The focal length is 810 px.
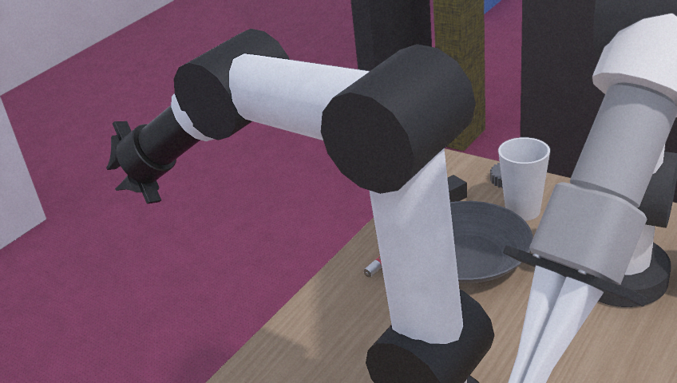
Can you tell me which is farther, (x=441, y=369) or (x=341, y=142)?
(x=441, y=369)

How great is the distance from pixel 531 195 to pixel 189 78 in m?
0.527

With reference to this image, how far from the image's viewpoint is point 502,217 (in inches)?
44.95

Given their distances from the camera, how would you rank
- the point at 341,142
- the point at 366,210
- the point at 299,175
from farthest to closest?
the point at 299,175 → the point at 366,210 → the point at 341,142

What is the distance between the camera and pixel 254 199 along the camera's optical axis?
2.603m

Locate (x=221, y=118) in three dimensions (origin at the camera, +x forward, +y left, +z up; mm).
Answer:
(871, 126, 79)

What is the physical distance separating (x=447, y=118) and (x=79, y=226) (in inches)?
84.10

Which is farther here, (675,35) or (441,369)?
(441,369)

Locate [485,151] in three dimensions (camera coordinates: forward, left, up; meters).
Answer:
(2.692, -0.490, 0.134)

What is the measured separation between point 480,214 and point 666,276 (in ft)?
0.882

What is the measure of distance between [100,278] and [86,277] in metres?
0.046

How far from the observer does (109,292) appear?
2282 millimetres

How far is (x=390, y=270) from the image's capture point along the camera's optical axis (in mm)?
738

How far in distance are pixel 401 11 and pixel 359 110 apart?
2076 mm

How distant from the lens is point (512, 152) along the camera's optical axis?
117.1 cm

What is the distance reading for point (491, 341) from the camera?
0.825 metres

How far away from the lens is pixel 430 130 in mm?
642

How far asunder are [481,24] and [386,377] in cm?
195.9

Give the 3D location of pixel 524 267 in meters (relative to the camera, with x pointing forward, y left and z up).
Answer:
(1.086, -0.249, -0.102)

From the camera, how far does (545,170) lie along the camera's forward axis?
3.713 ft

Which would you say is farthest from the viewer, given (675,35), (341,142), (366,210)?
(366,210)

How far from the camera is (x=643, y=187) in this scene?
1.624 feet
